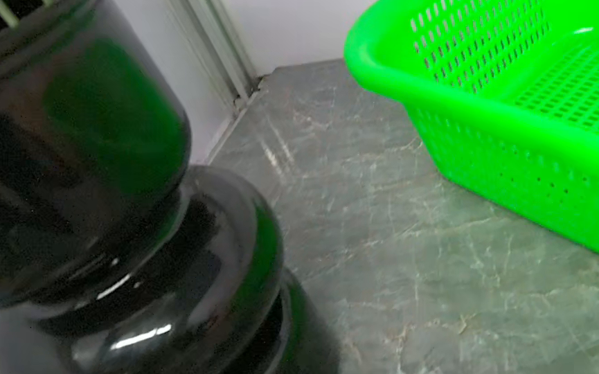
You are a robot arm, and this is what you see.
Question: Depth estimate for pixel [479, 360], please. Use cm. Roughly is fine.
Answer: 21 centimetres

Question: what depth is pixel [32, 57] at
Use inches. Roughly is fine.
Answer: 5 inches

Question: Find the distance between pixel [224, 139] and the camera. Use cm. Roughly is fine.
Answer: 46 centimetres

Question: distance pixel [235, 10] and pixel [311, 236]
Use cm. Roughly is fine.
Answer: 31 centimetres

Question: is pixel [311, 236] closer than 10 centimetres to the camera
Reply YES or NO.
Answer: NO

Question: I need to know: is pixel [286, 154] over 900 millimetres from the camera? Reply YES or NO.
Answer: NO

